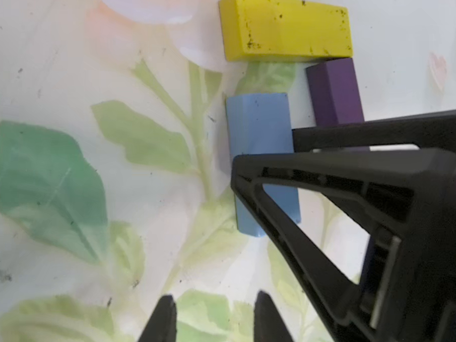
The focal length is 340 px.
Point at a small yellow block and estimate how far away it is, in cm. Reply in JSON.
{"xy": [277, 29], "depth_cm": 17.0}
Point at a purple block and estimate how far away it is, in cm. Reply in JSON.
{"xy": [334, 90], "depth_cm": 19.4}
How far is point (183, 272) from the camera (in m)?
0.143
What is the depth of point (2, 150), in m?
0.109
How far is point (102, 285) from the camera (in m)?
0.123
